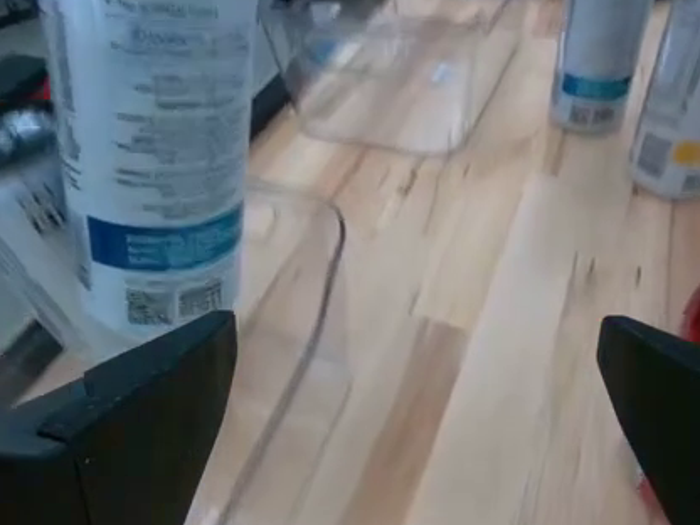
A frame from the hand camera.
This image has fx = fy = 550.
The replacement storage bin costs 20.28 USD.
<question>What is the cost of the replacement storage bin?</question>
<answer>The replacement storage bin costs 20.28 USD.</answer>
<question>In the image from the wrist camera, what shift lines the gripper up on the tall white-and-blue can located at [148, 115] in mm? Positive means right and down.</question>
<answer>[-74, -37]</answer>
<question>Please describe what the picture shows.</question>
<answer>The picture shows a wooden surface holding white cylindrical containers with blue bands and clear plastic bins, with two dark gripper fingers visible at the lower edges.</answer>
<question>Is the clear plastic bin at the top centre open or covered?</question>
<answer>The clear plastic bin is open.</answer>
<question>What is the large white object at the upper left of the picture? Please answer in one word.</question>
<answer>Container</answer>
